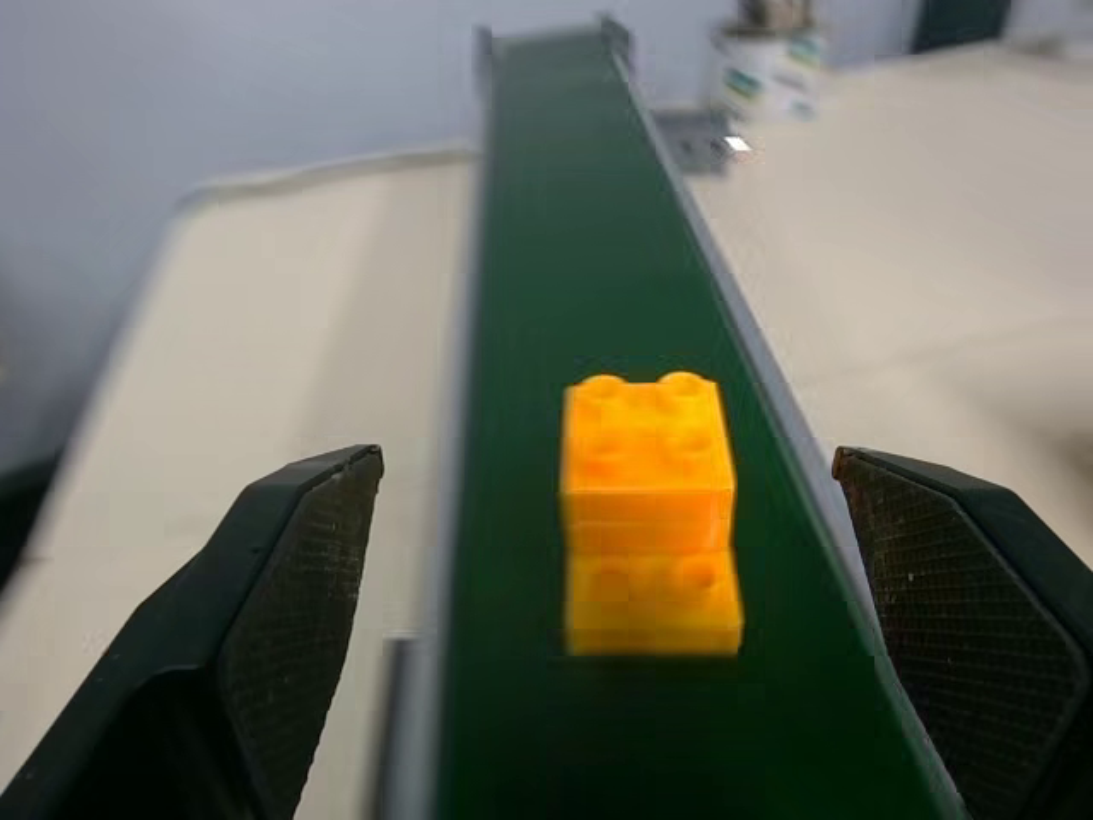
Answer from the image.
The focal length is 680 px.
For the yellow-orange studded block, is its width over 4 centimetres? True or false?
false
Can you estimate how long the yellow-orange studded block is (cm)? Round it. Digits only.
5
